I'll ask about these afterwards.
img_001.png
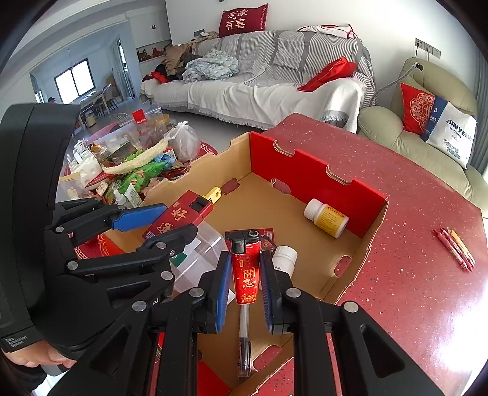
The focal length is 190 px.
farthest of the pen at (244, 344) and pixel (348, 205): pixel (348, 205)
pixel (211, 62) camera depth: 56.1 inches
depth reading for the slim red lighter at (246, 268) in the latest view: 4.7 inches
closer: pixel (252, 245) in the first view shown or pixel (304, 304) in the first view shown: pixel (304, 304) in the first view shown
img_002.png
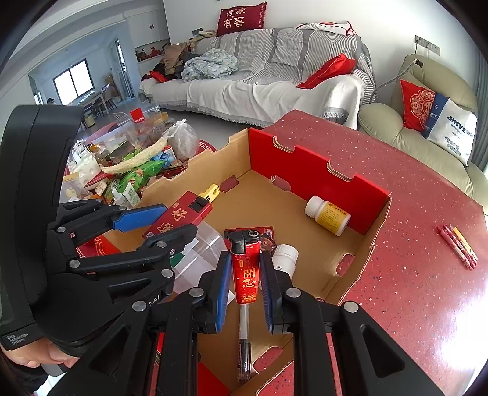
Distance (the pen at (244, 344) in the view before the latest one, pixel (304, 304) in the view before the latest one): 5.8 inches
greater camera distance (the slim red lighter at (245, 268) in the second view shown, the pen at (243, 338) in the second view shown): the pen
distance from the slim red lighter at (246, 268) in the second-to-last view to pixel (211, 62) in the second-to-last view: 79.0 inches
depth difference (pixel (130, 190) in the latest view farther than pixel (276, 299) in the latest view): 14.5 inches
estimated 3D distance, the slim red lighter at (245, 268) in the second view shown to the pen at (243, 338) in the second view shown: 4.3 inches
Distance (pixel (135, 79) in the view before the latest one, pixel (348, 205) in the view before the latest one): 194.6 inches
